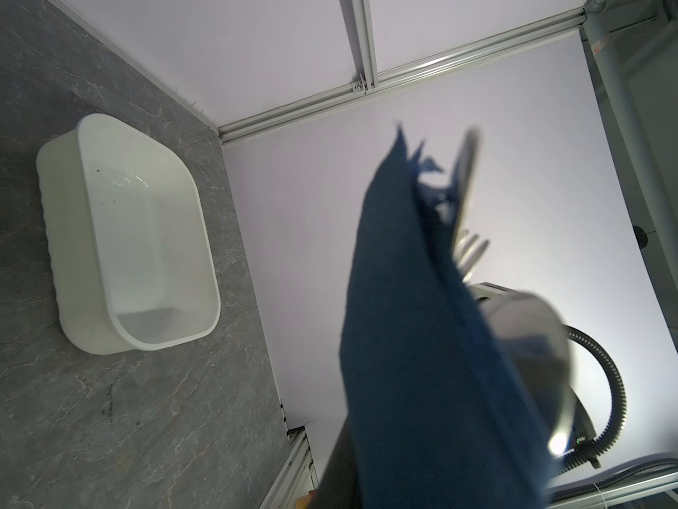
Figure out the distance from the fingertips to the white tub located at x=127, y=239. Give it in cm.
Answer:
42.8 centimeters.
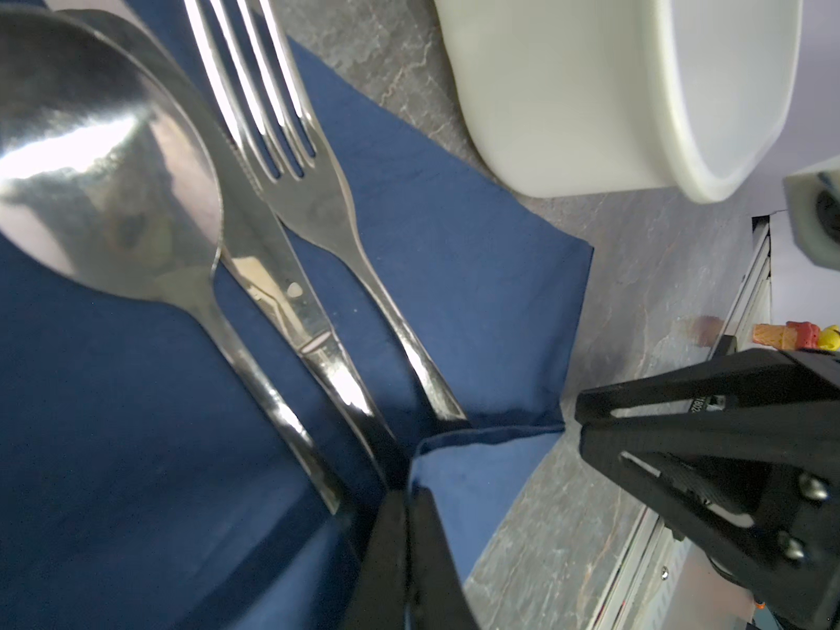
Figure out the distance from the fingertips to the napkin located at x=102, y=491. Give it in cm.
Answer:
6.6 centimeters.
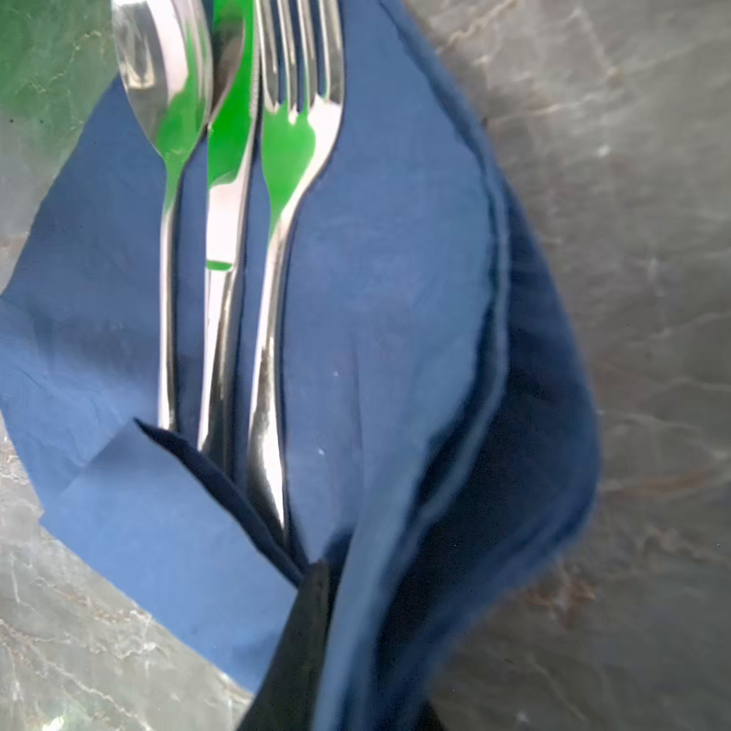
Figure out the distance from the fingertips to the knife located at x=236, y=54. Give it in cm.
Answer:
12.1 centimeters.
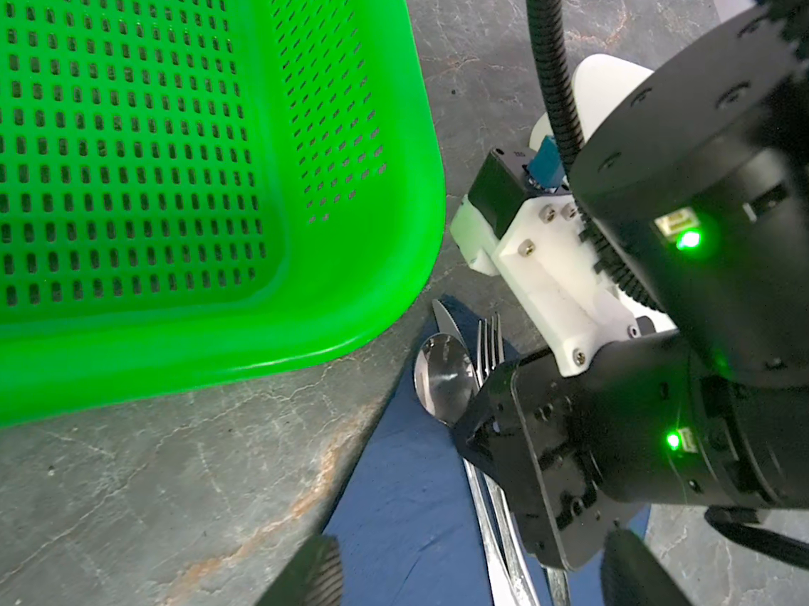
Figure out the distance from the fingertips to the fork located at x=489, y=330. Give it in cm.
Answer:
21.0 centimeters.
